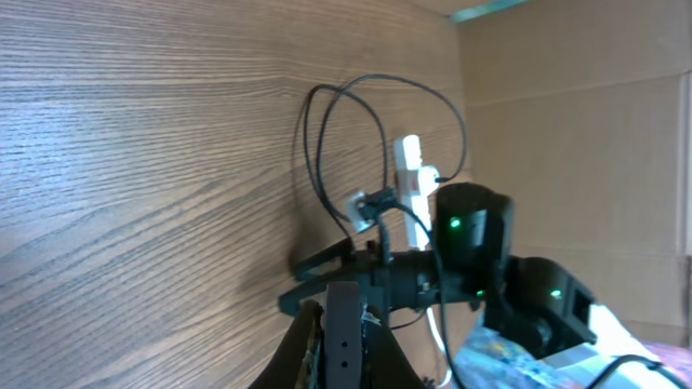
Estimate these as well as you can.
the surface at (536, 321)/the surface at (221, 266) farther from lens: The surface at (221, 266).
larger camera distance the surface at (332, 24) or the surface at (78, 129): The surface at (332, 24).
the surface at (655, 68) depth (from camera): 70.0 centimetres.
lens-to-surface at (396, 190) distance: 63.7 centimetres.
